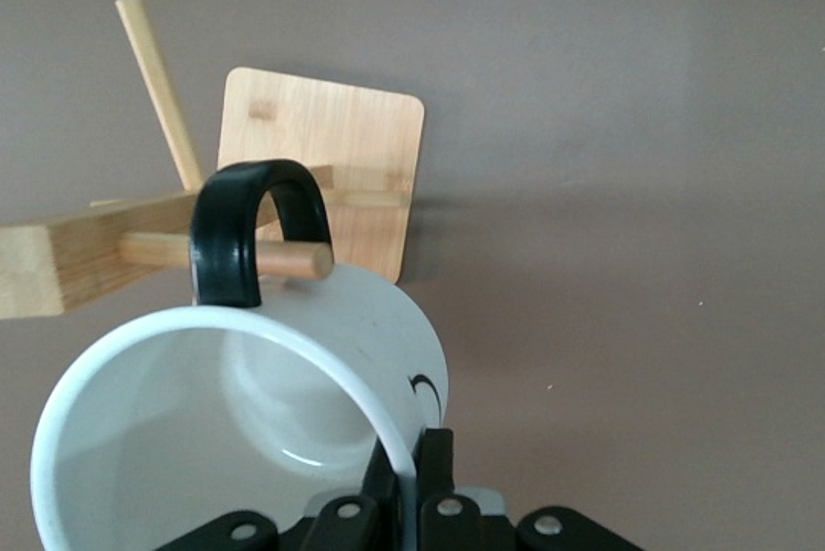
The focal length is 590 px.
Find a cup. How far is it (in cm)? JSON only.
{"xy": [250, 397], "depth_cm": 19.6}
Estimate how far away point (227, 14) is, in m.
0.470
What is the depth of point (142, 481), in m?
0.162
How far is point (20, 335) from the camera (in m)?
0.524
